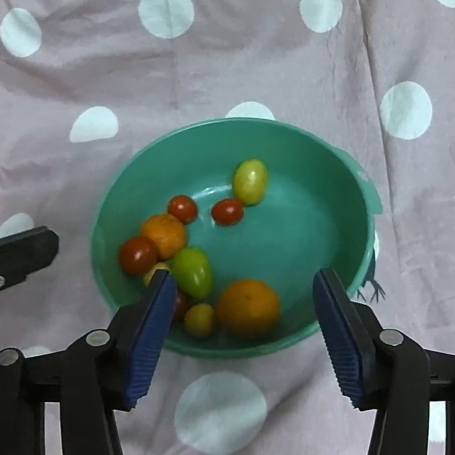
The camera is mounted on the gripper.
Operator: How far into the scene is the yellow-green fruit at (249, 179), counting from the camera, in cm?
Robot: The depth is 29.5 cm.
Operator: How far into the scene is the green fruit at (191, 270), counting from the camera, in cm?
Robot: The depth is 24.8 cm.
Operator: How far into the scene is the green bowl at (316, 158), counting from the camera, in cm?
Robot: The depth is 27.1 cm.
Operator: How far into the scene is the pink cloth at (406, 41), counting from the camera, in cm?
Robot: The depth is 32.8 cm.
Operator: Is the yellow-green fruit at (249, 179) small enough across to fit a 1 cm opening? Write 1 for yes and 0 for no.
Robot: 0
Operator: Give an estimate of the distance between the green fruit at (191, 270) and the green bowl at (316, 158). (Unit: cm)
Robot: About 13.9 cm apart.
